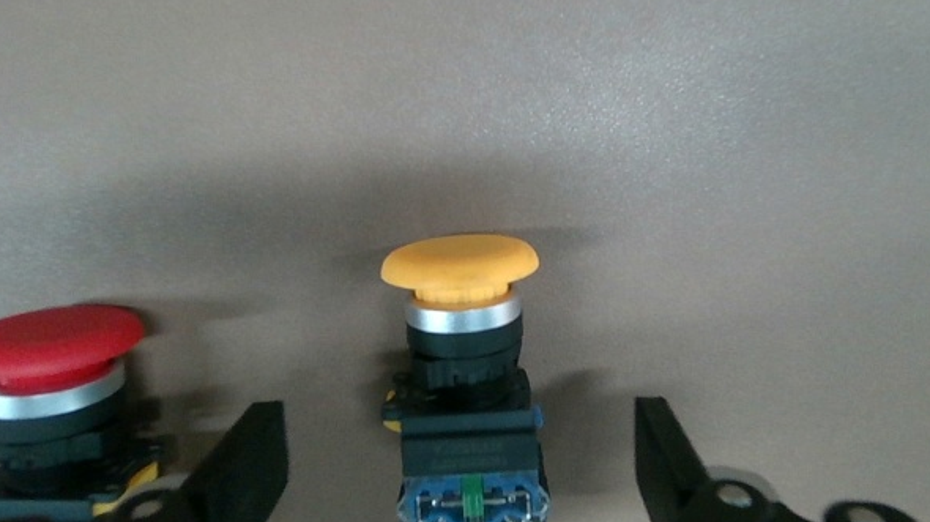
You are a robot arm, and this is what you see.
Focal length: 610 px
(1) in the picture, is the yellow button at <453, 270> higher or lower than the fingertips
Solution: Higher
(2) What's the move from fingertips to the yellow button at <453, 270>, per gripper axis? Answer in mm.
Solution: Left 1 mm, up 42 mm, back 13 mm
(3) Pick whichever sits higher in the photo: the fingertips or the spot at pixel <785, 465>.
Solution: The fingertips
